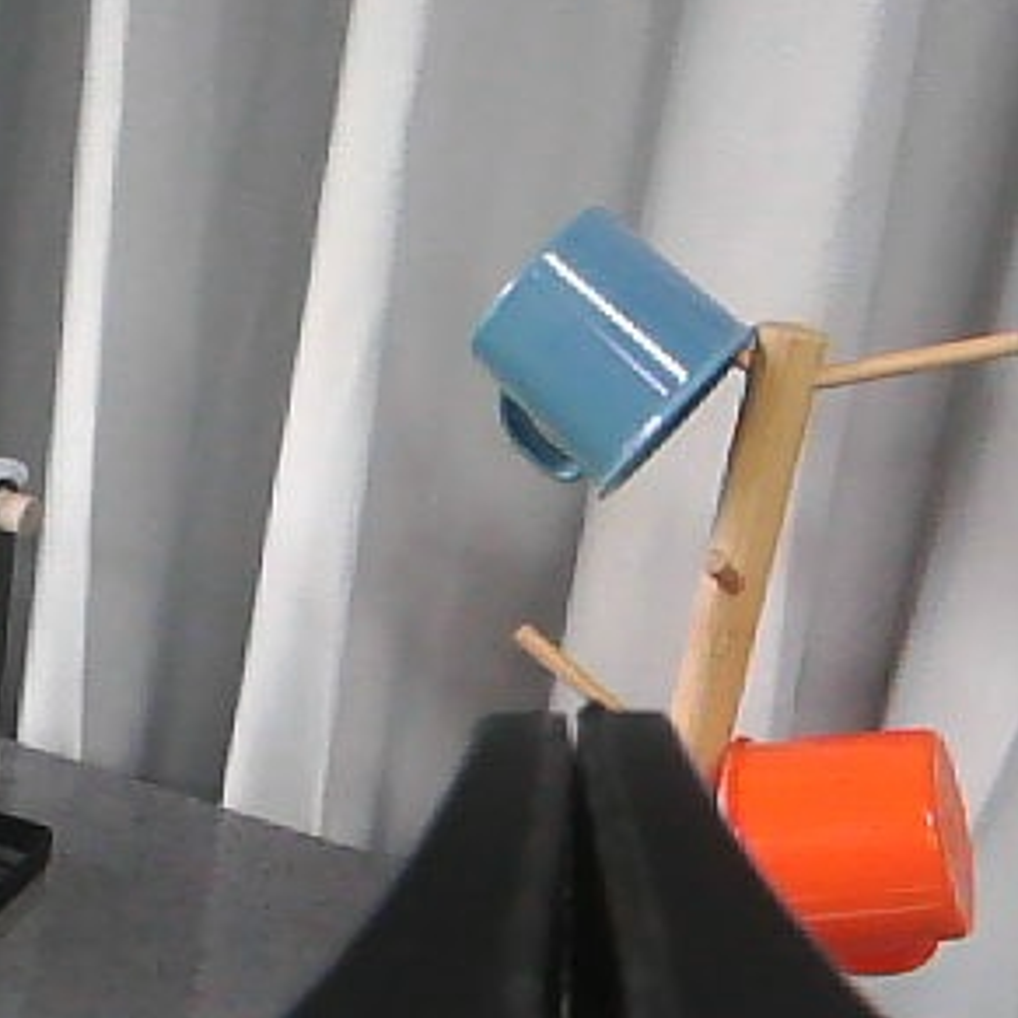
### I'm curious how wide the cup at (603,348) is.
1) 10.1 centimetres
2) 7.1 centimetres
2) 7.1 centimetres

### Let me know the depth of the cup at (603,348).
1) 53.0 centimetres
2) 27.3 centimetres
1) 53.0 centimetres

